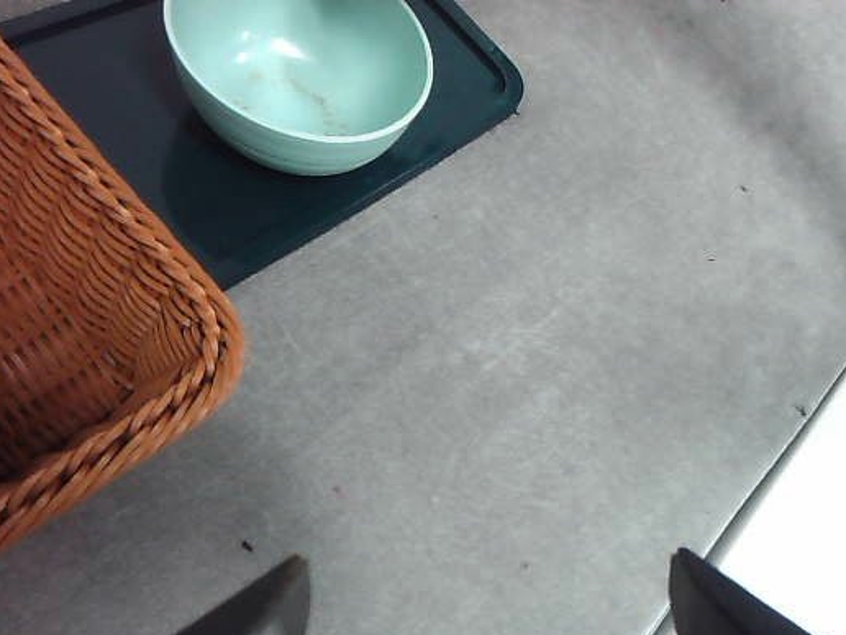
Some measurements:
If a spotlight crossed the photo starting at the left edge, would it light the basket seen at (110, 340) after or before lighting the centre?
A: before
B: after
A
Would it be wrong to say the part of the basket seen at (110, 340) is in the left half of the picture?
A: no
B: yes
A
